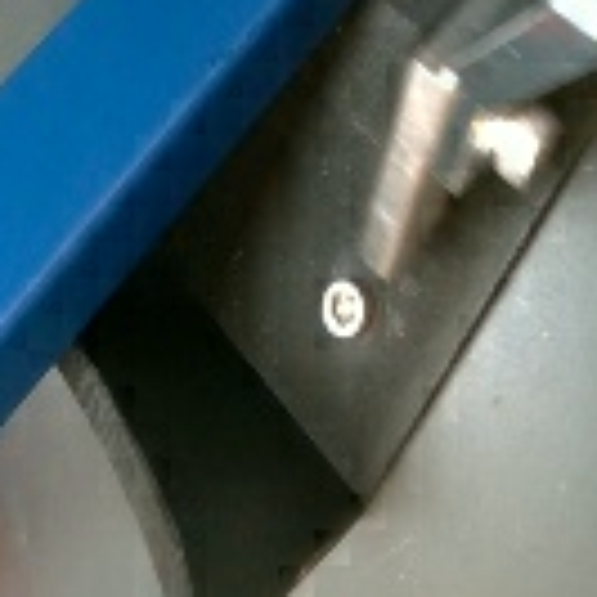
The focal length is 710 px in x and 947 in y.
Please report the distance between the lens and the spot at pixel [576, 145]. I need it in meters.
0.143 meters

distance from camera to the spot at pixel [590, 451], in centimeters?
15.3 centimeters

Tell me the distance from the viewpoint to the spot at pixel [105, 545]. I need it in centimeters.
20.5 centimeters

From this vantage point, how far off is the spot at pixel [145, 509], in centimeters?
12.1 centimeters

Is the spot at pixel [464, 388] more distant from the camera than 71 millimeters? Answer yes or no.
Yes

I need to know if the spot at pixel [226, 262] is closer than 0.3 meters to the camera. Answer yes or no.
Yes

